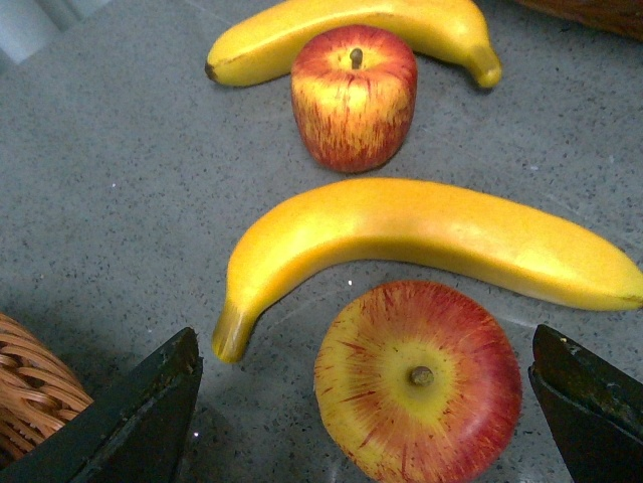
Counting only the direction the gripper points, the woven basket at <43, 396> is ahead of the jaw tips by 1.5 cm.
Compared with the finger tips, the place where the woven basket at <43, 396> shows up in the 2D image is lower.
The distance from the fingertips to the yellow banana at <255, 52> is 22.9 cm.
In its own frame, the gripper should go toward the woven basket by 10.4 cm to the left and 4.2 cm down.
